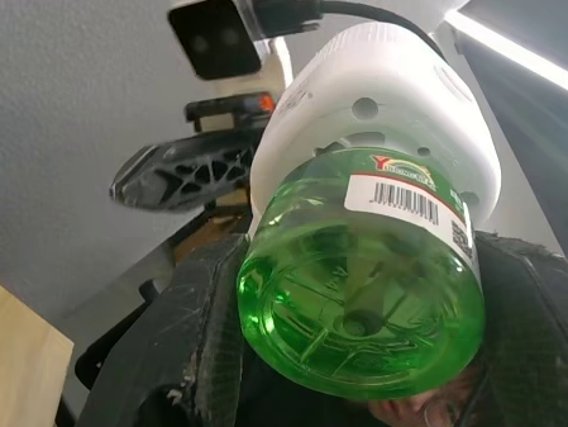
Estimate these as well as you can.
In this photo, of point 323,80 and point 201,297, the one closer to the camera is point 201,297.
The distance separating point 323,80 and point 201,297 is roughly 6cm.
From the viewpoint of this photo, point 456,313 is 8cm away.
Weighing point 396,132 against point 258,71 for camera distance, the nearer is point 396,132.
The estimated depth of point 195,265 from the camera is 8cm.
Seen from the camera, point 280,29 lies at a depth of 24cm.
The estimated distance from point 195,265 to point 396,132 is 5cm.
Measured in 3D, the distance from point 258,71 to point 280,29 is 2cm.
